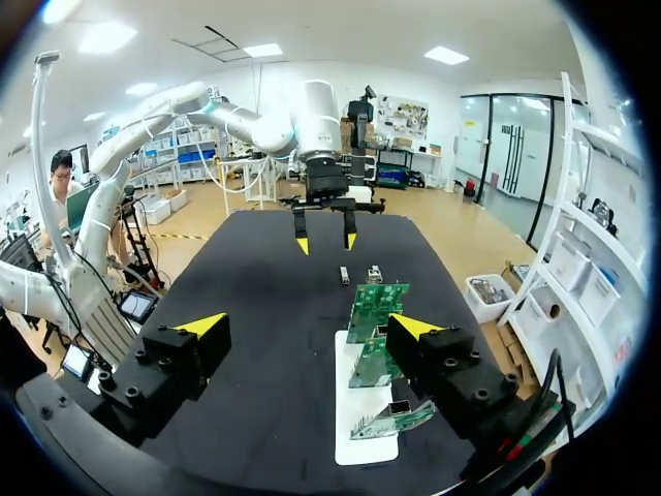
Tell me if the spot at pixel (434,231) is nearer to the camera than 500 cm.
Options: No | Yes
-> Yes
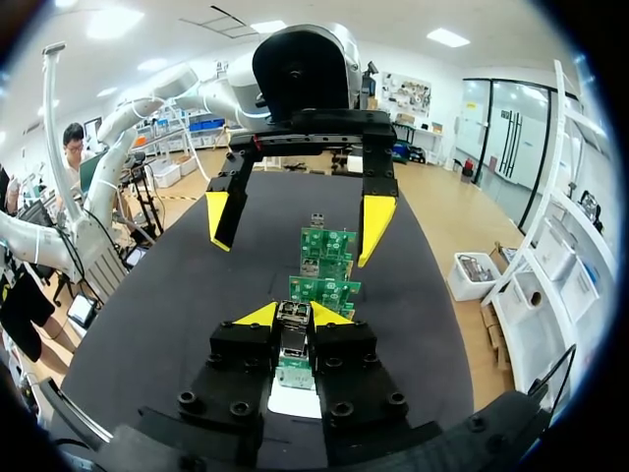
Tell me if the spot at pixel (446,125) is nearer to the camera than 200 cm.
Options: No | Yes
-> No
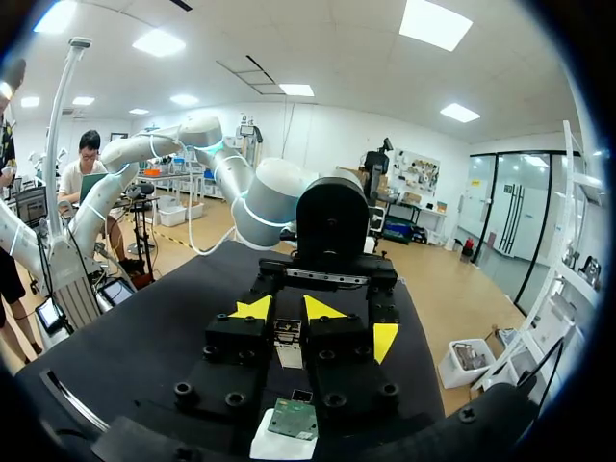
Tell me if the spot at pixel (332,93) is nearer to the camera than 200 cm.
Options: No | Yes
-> No
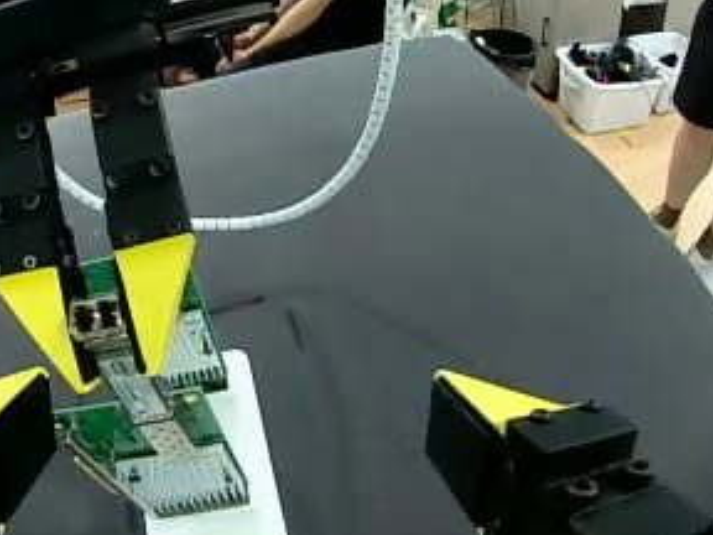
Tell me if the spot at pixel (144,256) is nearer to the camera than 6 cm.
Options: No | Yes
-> No
